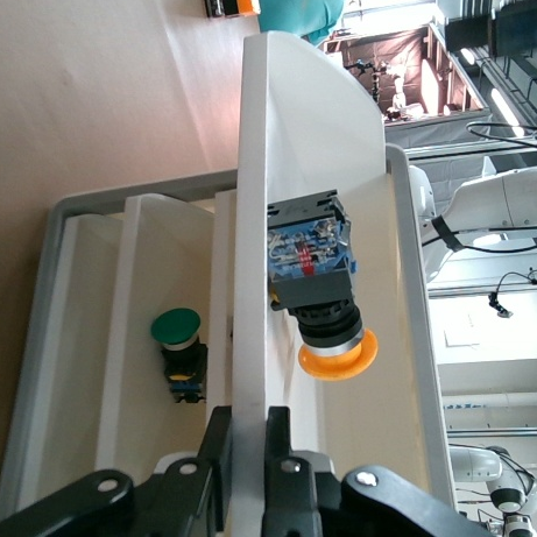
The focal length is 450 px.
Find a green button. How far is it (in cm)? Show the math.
Pixel: (178, 324)
Endpoints: (152, 326), (199, 326)
Size in the image = 199 - 152 = 47 px
True size ≈ 3.7 cm
Distance from the camera = focal length · true size / size in the image = 450 · 3.7 / 47 = 35.4 cm
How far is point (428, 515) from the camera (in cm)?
9.5
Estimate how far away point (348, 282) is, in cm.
20.8
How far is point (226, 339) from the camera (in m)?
0.301
